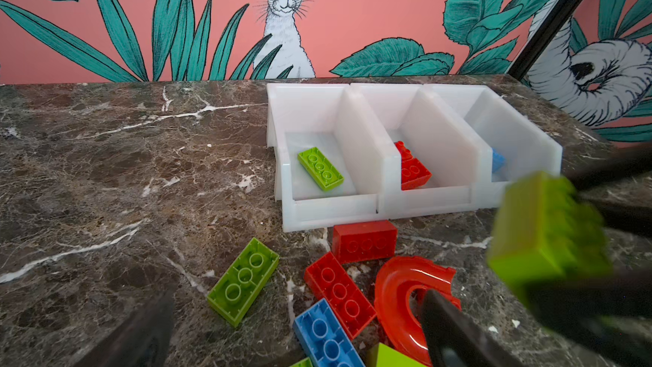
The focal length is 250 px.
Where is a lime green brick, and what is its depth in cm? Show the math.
Pixel: (320, 168)
Edges: (305, 150), (335, 187)
Apparent span = √((335 - 305)² + (187 - 150)²) = 48 px
Actual span ≈ 6.7 cm
Distance = focal length · actual span / apparent span = 250 · 6.7 / 48 = 34.9 cm
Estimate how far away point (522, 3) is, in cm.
58.8
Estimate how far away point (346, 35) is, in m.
0.530
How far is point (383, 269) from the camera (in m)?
0.253
